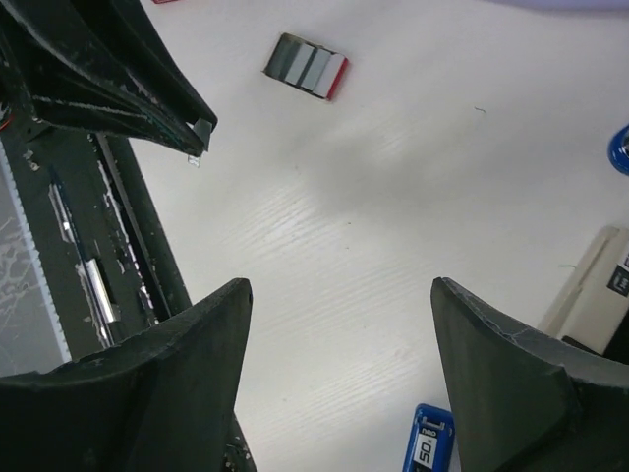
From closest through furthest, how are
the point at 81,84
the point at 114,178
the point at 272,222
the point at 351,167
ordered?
the point at 81,84 → the point at 351,167 → the point at 272,222 → the point at 114,178

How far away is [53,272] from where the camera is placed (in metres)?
0.474

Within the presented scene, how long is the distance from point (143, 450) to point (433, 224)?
11.50 inches

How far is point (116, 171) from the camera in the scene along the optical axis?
46.2 cm

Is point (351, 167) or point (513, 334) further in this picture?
point (351, 167)

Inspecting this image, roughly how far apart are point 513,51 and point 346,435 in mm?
335

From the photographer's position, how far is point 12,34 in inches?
6.61

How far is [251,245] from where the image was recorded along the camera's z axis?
0.393 m

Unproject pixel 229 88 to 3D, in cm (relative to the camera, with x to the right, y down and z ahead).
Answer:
(-8.0, -14.1, 41.1)

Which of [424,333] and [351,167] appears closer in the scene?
[424,333]

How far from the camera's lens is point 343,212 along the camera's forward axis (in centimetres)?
36.2

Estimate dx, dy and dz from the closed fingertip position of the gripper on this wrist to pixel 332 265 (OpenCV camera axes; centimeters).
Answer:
(0.7, 0.8, 21.4)

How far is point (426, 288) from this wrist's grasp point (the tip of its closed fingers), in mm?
202

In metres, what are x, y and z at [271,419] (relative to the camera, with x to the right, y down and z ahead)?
(-0.037, 0.161, 0.376)

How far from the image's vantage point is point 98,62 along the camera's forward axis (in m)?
0.183

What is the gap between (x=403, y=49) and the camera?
1.151 feet

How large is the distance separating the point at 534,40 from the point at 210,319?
1.087ft

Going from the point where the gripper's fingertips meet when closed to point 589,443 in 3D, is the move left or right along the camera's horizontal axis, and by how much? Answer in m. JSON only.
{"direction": "right", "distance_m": 0.028}

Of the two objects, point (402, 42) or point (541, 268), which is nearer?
point (541, 268)

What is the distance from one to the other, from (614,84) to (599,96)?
13 mm

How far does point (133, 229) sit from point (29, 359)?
0.189m

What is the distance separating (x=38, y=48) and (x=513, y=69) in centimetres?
30.4

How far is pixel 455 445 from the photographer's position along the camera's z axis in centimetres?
30.1

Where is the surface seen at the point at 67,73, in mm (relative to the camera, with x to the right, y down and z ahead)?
(-112, -74, 201)

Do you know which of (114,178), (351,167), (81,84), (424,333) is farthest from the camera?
(114,178)

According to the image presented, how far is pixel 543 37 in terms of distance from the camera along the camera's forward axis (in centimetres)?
31.1

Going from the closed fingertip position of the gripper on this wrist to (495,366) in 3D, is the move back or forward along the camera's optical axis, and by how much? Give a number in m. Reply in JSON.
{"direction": "back", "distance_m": 0.065}
